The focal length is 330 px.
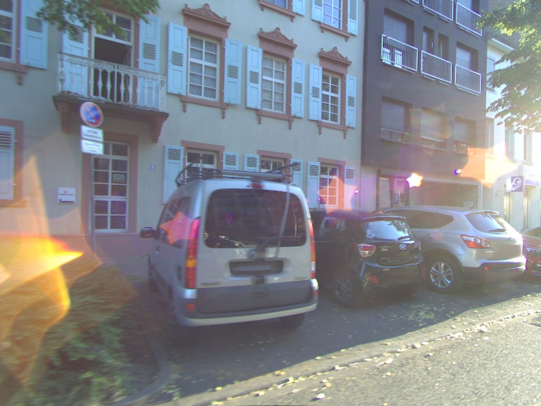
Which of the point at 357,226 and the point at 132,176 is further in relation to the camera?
the point at 132,176

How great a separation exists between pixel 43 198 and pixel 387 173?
12083 mm

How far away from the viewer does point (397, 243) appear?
5.22m

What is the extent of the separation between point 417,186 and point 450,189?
67.7 inches

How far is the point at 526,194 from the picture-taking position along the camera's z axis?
2017 centimetres

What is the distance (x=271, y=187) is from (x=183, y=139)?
6.78m

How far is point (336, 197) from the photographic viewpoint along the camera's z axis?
42.3 ft

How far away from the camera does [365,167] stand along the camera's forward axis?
1343cm

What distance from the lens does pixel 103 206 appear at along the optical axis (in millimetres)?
9023

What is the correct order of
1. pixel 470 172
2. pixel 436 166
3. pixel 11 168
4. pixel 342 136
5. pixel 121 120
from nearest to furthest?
pixel 11 168 → pixel 121 120 → pixel 342 136 → pixel 436 166 → pixel 470 172

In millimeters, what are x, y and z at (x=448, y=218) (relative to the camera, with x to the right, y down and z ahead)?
(3306, 274, 6100)

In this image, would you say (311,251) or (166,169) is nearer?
(311,251)

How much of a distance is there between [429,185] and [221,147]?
14135 millimetres

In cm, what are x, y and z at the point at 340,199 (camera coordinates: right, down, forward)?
(271, -15, 1279)

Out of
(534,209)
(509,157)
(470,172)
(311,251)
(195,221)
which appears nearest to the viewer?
(195,221)

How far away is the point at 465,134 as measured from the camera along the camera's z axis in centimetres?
1691

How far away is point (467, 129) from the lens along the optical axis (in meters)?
17.1

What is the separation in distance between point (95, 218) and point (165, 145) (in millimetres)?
2653

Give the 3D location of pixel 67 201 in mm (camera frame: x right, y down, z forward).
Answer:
(-5069, -25, 8428)

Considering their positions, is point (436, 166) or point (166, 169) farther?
point (436, 166)

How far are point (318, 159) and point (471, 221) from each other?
681cm

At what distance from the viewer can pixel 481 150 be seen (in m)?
17.2

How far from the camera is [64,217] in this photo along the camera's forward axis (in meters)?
8.39
